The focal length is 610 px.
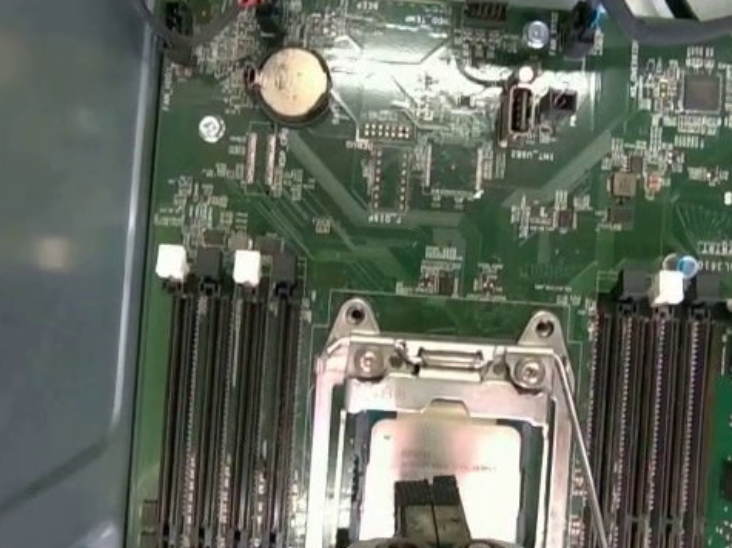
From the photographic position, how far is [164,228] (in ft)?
0.60

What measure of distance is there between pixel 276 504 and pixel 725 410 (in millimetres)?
130

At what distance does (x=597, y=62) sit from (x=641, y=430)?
11.0 centimetres

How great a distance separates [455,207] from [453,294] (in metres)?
0.03

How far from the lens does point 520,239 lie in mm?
180

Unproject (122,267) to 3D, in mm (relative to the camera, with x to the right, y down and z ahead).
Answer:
(-68, -2, 173)

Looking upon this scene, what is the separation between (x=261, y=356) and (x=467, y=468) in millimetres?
67

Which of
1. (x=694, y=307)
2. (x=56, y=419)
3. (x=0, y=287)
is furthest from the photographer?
(x=694, y=307)

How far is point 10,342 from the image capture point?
0.405 feet

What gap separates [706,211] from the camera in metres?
0.18

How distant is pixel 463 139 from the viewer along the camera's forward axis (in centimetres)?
18.0

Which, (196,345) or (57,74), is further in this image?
(196,345)

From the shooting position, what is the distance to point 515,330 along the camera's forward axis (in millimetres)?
180

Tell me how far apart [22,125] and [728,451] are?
0.19 m

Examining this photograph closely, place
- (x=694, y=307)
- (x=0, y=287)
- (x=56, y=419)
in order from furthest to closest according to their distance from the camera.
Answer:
(x=694, y=307), (x=56, y=419), (x=0, y=287)

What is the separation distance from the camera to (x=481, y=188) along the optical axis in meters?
0.18

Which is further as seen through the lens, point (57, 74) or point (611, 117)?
point (611, 117)

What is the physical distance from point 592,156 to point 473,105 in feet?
0.13

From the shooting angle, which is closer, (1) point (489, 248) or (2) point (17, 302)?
(2) point (17, 302)

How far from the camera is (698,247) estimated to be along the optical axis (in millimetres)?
179

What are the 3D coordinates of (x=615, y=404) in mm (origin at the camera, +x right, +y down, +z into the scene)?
(73, 38, 176)

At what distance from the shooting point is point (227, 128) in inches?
7.15

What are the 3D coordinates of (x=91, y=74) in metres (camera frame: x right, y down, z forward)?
(-0.066, -0.048, 0.147)
